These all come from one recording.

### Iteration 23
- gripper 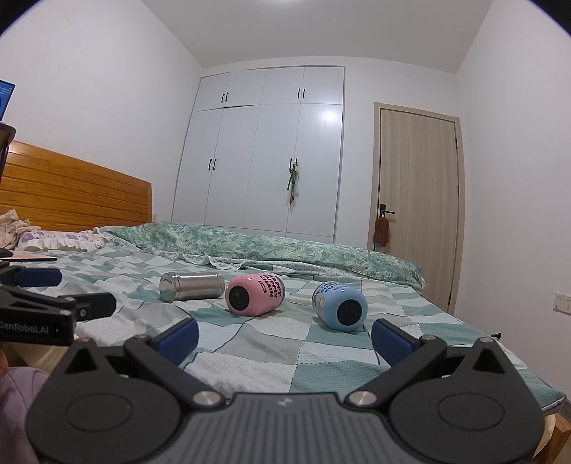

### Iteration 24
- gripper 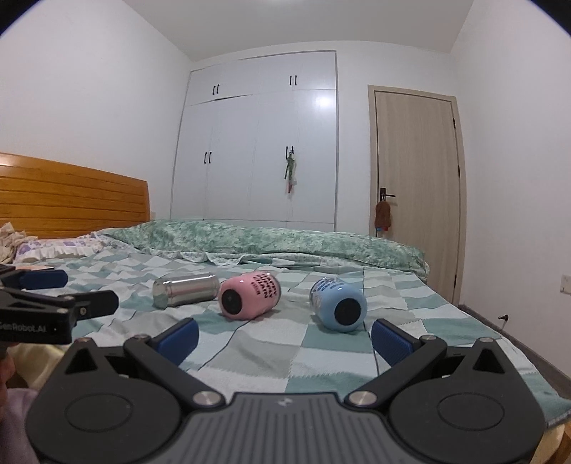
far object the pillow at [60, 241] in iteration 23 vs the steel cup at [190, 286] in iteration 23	the pillow
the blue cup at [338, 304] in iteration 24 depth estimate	0.41 meters
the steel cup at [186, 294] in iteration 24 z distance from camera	0.51 meters
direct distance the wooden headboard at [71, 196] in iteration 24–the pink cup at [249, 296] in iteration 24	1.76 meters
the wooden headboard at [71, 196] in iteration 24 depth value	1.35 meters
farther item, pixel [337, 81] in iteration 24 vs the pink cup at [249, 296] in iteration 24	pixel [337, 81] in iteration 24
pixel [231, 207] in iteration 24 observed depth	2.51 meters
